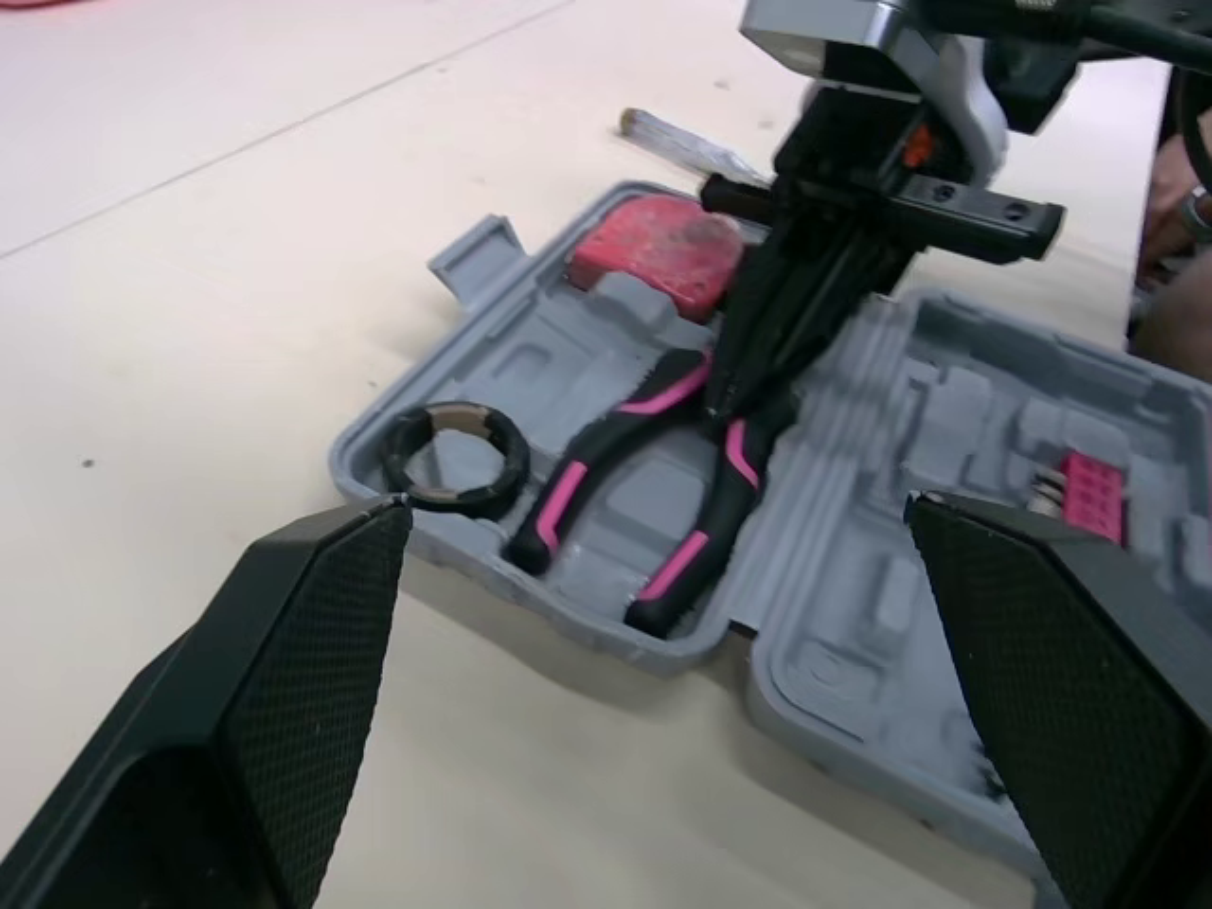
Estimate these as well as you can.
Do you know how wide the black tape roll is?
=> 42 mm
The pink bit strip at pixel (x=695, y=540) from the black tape roll at pixel (x=489, y=500), distance?
=> 58 mm
Can you tell how far the pink bit strip at pixel (x=695, y=540) is from the camera?
=> 201 mm
